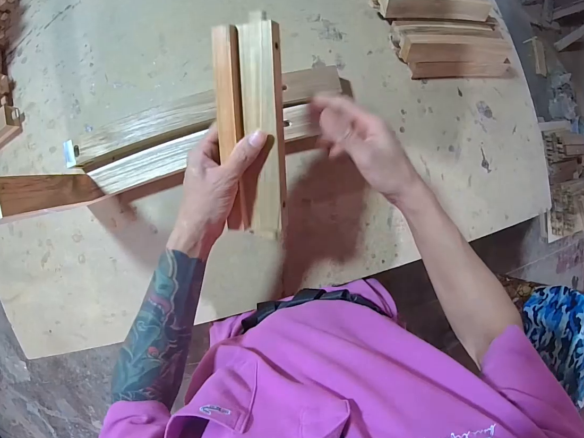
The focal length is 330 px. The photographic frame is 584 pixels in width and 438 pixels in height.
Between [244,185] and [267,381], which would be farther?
[244,185]

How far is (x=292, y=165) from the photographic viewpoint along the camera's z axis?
1.683ft

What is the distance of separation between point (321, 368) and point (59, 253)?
522mm

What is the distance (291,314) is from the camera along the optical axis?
1.350ft

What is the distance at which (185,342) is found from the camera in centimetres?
32.7

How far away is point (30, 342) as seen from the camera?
0.519 m

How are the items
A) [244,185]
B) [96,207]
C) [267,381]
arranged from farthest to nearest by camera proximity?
[96,207] > [244,185] > [267,381]

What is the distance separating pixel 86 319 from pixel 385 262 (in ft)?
1.893

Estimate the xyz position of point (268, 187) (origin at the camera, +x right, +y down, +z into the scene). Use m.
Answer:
(-0.023, -0.031, 0.326)

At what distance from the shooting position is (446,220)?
12.48 inches

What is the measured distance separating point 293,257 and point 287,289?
5.5cm

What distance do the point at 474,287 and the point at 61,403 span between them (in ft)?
8.250

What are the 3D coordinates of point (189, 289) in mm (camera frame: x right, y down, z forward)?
(-107, 72, 321)

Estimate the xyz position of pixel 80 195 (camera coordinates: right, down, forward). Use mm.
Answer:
(-312, -40, 411)

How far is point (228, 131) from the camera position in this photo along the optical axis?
12.02 inches

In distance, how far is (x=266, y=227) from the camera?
1.134 ft

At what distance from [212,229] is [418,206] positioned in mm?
210

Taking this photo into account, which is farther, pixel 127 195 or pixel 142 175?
pixel 127 195

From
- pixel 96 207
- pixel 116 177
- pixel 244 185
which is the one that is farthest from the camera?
pixel 96 207

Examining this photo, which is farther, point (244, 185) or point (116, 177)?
point (116, 177)

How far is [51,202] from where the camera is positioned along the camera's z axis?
331 mm

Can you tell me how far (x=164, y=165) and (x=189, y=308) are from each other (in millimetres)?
233

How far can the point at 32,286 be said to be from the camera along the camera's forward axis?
0.504 metres
